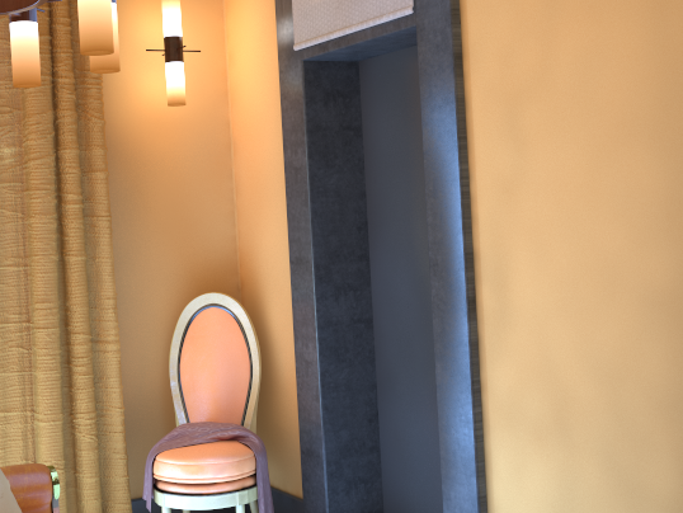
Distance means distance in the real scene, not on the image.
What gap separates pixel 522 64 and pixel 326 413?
191cm

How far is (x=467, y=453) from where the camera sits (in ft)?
13.2

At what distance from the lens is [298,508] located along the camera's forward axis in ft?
17.0

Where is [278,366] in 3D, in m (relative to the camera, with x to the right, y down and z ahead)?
(-0.30, 0.52, 5.30)

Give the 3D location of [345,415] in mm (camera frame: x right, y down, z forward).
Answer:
(17, 697, 4963)

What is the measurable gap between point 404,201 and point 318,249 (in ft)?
1.43

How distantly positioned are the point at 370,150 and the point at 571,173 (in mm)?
1557

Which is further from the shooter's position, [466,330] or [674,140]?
[466,330]

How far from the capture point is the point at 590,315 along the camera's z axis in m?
3.51

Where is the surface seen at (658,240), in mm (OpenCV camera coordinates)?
(895, -46, 3254)

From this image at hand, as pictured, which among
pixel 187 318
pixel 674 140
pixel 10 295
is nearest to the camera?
pixel 674 140

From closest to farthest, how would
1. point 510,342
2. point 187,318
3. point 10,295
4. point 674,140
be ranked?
point 674,140
point 510,342
point 10,295
point 187,318

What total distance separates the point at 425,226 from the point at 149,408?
1.67m

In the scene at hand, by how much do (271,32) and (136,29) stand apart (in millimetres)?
675

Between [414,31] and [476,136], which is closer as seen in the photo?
[476,136]

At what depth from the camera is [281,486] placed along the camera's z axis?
5360mm

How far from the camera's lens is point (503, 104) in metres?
3.78

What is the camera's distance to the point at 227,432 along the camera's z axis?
4.97 meters

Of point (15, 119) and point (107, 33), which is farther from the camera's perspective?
point (15, 119)

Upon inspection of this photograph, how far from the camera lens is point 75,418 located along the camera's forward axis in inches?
195

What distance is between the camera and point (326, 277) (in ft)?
16.1

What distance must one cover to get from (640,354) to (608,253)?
313 mm

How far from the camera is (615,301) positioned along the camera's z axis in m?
3.41
